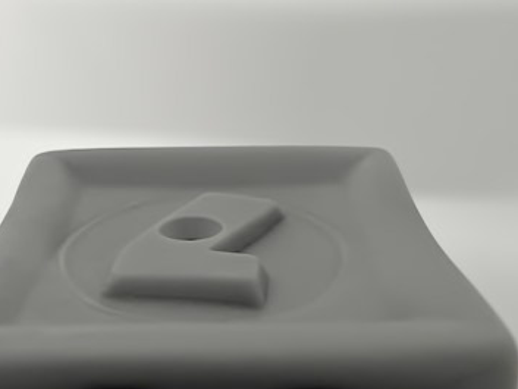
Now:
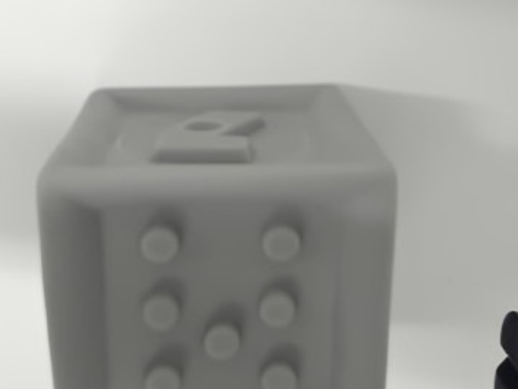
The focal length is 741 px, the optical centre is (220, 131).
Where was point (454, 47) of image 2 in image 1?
[35, 87]
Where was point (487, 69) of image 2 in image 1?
[63, 98]
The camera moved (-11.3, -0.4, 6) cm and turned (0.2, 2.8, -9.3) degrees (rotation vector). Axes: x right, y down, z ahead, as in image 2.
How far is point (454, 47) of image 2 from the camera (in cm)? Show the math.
Match in image 1: (35, 87)
Lens distortion: small
Without the rotation = (35, 87) rotated by (-0.2, -2.8, 9.3) degrees = (6, 56)
Shift in x = 6 - 454 = -448 px
Pixels from centre = 6 - 220 = -214 px
Depth = (focal length * move right - pixels from centre * move ahead) / shift = (741 * (-11.3) - (-214) * 6) / (-448) = (-8373.3 - (-1284)) / (-448) = -7089.3 / (-448) = 15.8 cm
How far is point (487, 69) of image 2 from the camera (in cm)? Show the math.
Match in image 1: (63, 98)
Lens distortion: small
Without the rotation = (63, 98) rotated by (-0.2, -2.8, 9.3) degrees = (32, 72)
Shift in x = 32 - 487 = -455 px
Pixels from centre = 32 - 220 = -188 px
Depth = (focal length * move right - pixels from centre * move ahead) / shift = (741 * (-11.3) - (-188) * 6) / (-455) = (-8373.3 - (-1128)) / (-455) = -7245.3 / (-455) = 15.9 cm
